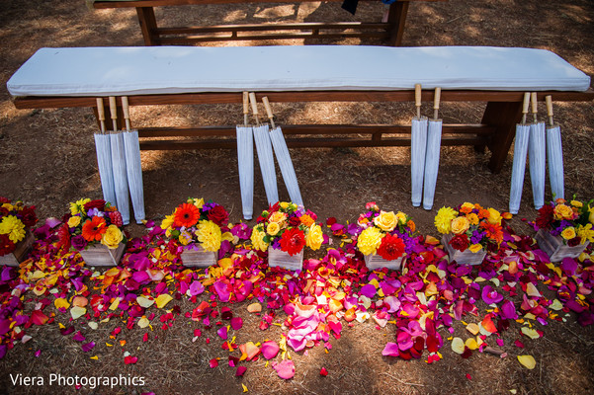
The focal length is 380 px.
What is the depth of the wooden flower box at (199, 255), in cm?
218.8
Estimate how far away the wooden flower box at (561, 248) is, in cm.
230.3
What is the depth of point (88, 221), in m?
2.082
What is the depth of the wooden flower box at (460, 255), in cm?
224.6
